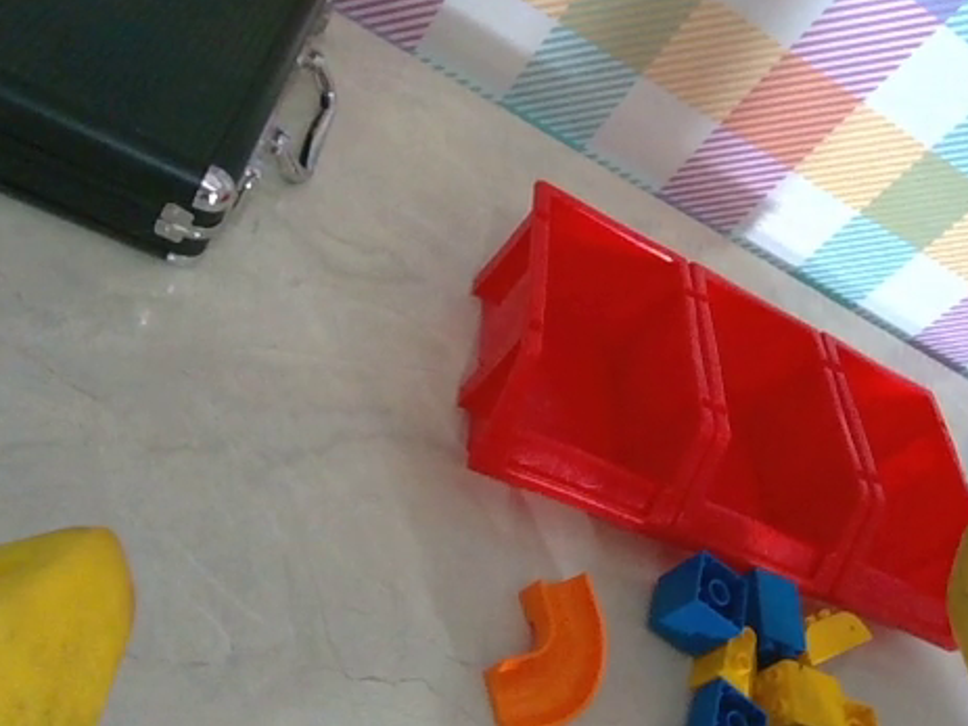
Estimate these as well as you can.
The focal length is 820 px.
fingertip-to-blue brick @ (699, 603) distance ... 358 mm
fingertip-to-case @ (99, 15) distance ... 408 mm
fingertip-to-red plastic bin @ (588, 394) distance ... 436 mm
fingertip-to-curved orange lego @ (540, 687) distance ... 316 mm
